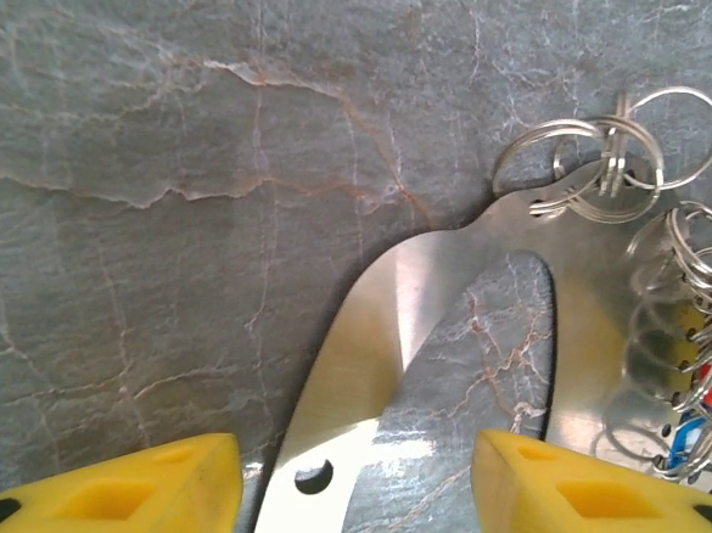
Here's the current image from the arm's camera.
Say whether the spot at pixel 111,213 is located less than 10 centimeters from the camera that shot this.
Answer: Yep
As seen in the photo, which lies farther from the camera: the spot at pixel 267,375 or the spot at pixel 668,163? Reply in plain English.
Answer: In this photo, of the spot at pixel 267,375 and the spot at pixel 668,163, the more distant one is the spot at pixel 668,163.
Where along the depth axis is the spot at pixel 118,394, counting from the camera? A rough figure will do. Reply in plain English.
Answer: The camera is separated from the spot at pixel 118,394 by 8 centimeters.
